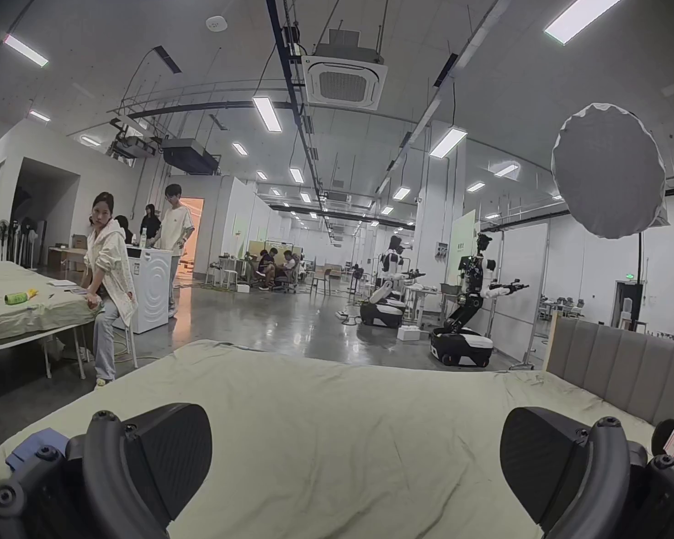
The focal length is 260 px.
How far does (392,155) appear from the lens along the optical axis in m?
8.21

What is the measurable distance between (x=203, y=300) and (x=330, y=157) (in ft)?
22.88

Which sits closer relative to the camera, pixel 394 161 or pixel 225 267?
pixel 225 267

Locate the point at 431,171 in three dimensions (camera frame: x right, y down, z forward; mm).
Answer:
(2483, -2685, 6376)

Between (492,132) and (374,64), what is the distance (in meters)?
5.25

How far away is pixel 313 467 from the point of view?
0.45 metres

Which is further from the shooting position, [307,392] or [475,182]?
[475,182]

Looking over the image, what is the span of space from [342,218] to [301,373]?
7.73 metres

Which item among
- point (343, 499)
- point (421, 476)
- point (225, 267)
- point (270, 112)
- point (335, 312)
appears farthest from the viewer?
point (225, 267)

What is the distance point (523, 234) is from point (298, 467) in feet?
11.93

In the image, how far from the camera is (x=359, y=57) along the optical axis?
2.47 metres

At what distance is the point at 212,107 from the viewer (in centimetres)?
416.7

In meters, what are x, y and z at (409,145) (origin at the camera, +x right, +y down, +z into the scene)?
(1.846, -3.275, 6.168)

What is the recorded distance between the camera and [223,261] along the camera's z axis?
653.8 cm

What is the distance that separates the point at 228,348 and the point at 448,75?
4747 millimetres

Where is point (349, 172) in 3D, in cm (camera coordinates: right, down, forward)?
(42.0, -364.6, 932.2)

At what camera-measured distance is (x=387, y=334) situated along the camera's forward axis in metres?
3.85

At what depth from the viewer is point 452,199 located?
628.7cm

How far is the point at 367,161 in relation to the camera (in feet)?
29.00

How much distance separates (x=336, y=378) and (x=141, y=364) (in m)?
1.62

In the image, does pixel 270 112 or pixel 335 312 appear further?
pixel 335 312

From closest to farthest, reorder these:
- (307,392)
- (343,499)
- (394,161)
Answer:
(343,499), (307,392), (394,161)

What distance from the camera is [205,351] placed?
1.03m
